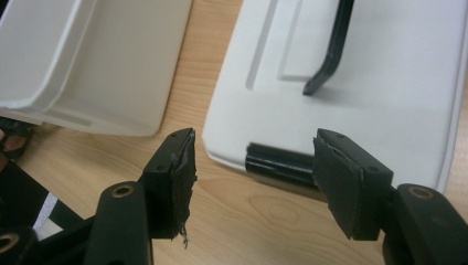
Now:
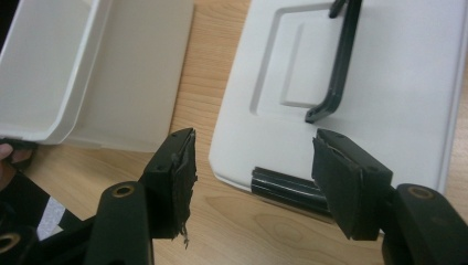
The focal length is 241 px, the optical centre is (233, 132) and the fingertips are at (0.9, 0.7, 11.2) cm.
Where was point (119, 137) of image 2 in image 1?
[112, 113]
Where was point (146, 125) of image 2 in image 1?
[140, 104]
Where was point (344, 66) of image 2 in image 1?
[344, 24]
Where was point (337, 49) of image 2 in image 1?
[336, 10]
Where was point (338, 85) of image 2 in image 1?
[336, 45]
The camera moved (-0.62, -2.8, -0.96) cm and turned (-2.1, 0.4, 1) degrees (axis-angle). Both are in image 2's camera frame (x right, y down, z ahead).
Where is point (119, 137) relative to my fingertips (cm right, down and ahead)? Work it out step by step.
In image 1: (112, 113)
Lens distortion: small
Corrected for the turn = (112, 113) rotated by (2.1, -0.4, -1) degrees = (109, 106)
Parallax in y = 106 - 137 = -31 px
Pixels from centre = 106 - 132 = -26 px
Depth = (focal length × move down - pixels from centre × move ahead) / parallax = (241 × (-2.8) - (-26) × (-0.96)) / (-31) = (-674.8 - 24.96) / (-31) = -699.76 / (-31) = 22.6 cm
Right of the camera = (x - centre x) × depth / focal length = (119 - 233) × 22.6 / 241 = -10.7 cm
Down from the camera = (y - centre y) × depth / focal length = (137 - 132) × 22.6 / 241 = 0.5 cm
From the fingertips = (right, down, depth) - fingertips = (-10.7, 0.5, 22.6) - (0.9, 0.7, 11.2) = (-11.6, -0.2, 11.4) cm
Would closing now pinch that exact spot? no
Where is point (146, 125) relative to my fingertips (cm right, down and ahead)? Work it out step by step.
In image 1: (140, 104)
Lens distortion: small
Corrected for the turn = (140, 104) rotated by (2.1, -0.4, -1) degrees = (137, 97)
Parallax in y = 97 - 125 = -28 px
Pixels from centre = 97 - 132 = -35 px
Depth = (focal length × move down - pixels from centre × move ahead) / parallax = (241 × (-2.8) - (-35) × (-0.96)) / (-28) = (-674.8 - 33.6) / (-28) = -708.4 / (-28) = 25.3 cm
Right of the camera = (x - centre x) × depth / focal length = (146 - 233) × 25.3 / 241 = -9.1 cm
Down from the camera = (y - centre y) × depth / focal length = (125 - 132) × 25.3 / 241 = -0.7 cm
From the fingertips = (right, down, depth) - fingertips = (-9.1, -0.7, 25.3) - (0.9, 0.7, 11.2) = (-10.0, -1.4, 14.1) cm
Would closing now pinch that exact spot? no
